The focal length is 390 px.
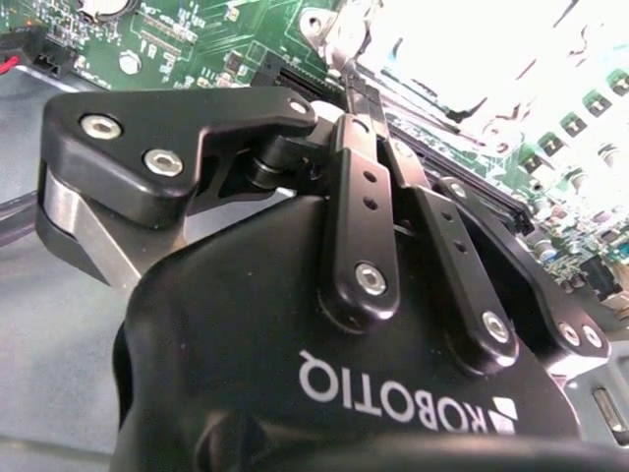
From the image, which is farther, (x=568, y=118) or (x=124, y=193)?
(x=568, y=118)

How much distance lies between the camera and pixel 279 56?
143 mm

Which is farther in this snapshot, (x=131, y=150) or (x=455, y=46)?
(x=455, y=46)

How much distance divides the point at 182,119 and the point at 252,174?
0.096 ft

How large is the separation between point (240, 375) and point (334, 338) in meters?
0.016

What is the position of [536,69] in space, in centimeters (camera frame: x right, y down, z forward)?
(7.9, -5.9, 13.8)

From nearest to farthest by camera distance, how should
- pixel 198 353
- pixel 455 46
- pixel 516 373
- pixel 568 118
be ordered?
pixel 198 353, pixel 516 373, pixel 455 46, pixel 568 118

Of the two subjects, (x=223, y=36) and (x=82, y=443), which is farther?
(x=223, y=36)

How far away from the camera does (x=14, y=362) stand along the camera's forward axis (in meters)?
0.084

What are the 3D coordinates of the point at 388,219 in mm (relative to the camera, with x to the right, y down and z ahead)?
(15, -3, 81)

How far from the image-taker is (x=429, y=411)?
0.187 ft

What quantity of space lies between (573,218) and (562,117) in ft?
0.205

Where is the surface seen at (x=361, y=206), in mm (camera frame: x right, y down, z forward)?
(10, -6, 80)

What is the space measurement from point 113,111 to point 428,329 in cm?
7.0

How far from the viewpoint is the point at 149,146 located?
0.229ft

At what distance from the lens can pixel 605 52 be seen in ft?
0.453

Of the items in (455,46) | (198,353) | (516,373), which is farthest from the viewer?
(455,46)

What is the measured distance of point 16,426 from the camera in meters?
0.078

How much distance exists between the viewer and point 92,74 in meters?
0.149

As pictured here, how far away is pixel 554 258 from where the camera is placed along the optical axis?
21.4 cm

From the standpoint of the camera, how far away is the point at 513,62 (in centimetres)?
13.5

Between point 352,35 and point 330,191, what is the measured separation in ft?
0.244
